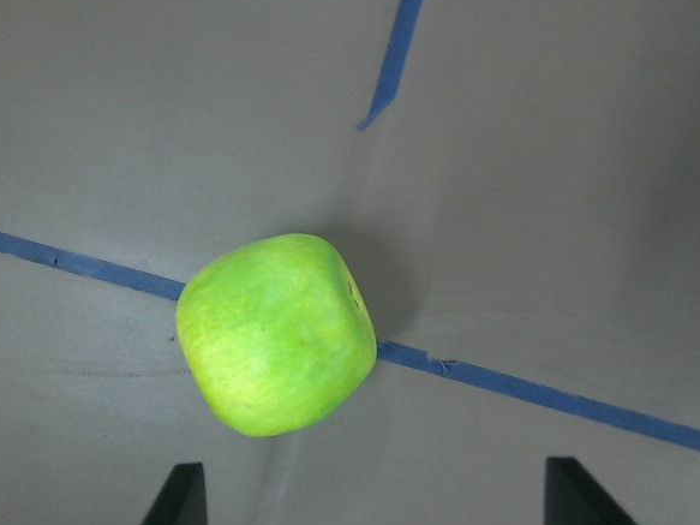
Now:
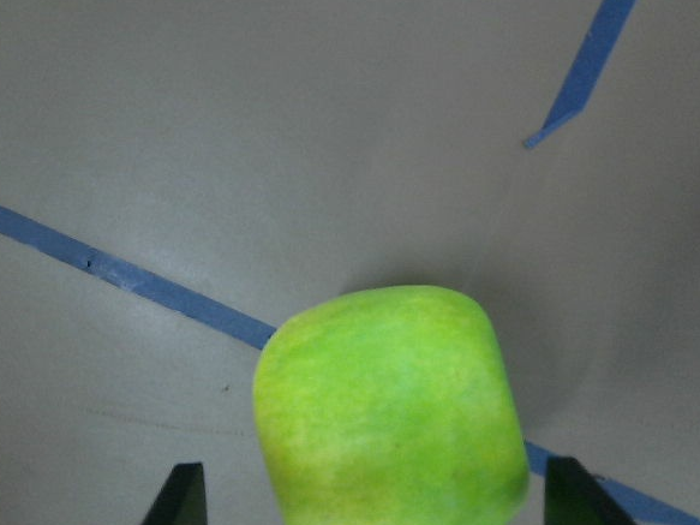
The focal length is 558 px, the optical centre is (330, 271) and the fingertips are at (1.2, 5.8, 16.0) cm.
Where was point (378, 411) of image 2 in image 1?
[249, 311]
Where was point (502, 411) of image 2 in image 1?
[331, 300]
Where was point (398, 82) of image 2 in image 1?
[262, 94]
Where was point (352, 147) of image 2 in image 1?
[237, 145]
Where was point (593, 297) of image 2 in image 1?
[425, 230]
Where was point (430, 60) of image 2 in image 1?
[282, 75]
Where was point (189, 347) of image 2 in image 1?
[139, 313]
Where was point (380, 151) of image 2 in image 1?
[257, 146]
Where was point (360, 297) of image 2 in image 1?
[243, 246]
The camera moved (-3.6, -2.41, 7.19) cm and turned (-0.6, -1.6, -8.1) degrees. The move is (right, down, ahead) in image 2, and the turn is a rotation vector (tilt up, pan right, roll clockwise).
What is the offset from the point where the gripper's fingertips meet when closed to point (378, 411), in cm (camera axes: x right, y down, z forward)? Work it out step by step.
Same point in image 1: (249, 311)
Lens distortion: small
Without the rotation = (249, 311) rotated by (0.6, 1.6, 8.1) degrees = (260, 294)
Disparity in x = 260 - 378 = -118 px
Pixels from centre = 260 - 330 = -70 px
Depth = (focal length * move right - pixels from centre * move ahead) / disparity = (558 * (-3.6) - (-70) * 7.19) / (-118) = (-2008.8 - (-503.3)) / (-118) = -1505.5 / (-118) = 12.8 cm
Right of the camera = (x - centre x) * depth / focal length = (378 - 330) * 12.8 / 558 = 1.1 cm
Down from the camera = (y - centre y) * depth / focal length = (411 - 271) * 12.8 / 558 = 3.2 cm
From the fingertips = (right, down, depth) - fingertips = (1.1, 3.2, 12.8) - (1.2, 5.8, 16.0) = (-0.1, -2.6, -3.2) cm
Is that point where the fingertips would close? no
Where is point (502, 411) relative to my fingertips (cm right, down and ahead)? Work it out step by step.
Same point in image 1: (331, 300)
Lens distortion: small
Without the rotation = (331, 300) rotated by (0.6, 1.6, 8.1) degrees = (343, 295)
Disparity in x = 343 - 502 = -159 px
Pixels from centre = 343 - 330 = 13 px
Depth = (focal length * move right - pixels from centre * move ahead) / disparity = (558 * (-3.6) - 13 * 7.19) / (-159) = (-2008.8 - 93.47) / (-159) = -2102.27 / (-159) = 13.2 cm
Right of the camera = (x - centre x) * depth / focal length = (502 - 330) * 13.2 / 558 = 4.1 cm
Down from the camera = (y - centre y) * depth / focal length = (411 - 271) * 13.2 / 558 = 3.3 cm
From the fingertips = (right, down, depth) - fingertips = (4.1, 3.3, 13.2) - (1.2, 5.8, 16.0) = (2.9, -2.5, -2.8) cm
Is that point where the fingertips would close? no
